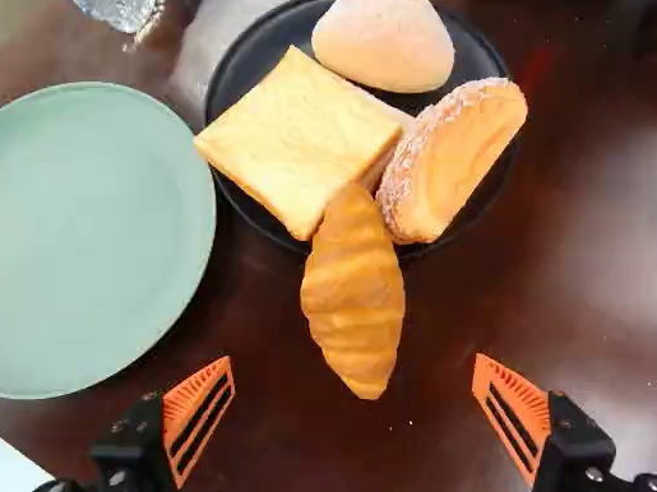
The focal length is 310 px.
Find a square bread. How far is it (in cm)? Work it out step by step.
Location: (296, 143)
Opposite edges: (247, 194), (355, 86)
Size in the image = sqrt((355 - 247)^2 + (194 - 86)^2) = 153 px
Real size ≈ 11.6 cm
Depth = focal length * real size / size in the image = 310 * 11.6 / 153 = 23.5 cm
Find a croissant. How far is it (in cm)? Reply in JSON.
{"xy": [356, 296], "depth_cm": 18.2}
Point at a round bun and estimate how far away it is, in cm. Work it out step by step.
Location: (384, 37)
Opposite edges: (319, 19), (452, 49)
Size in the image = sqrt((452 - 319)^2 + (49 - 19)^2) = 136 px
Real size ≈ 10.6 cm
Depth = focal length * real size / size in the image = 310 * 10.6 / 136 = 24.2 cm
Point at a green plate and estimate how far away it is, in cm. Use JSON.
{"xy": [73, 240], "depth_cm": 24.4}
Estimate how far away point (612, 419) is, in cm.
22.1
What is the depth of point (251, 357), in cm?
23.1
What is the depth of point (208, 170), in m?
0.239
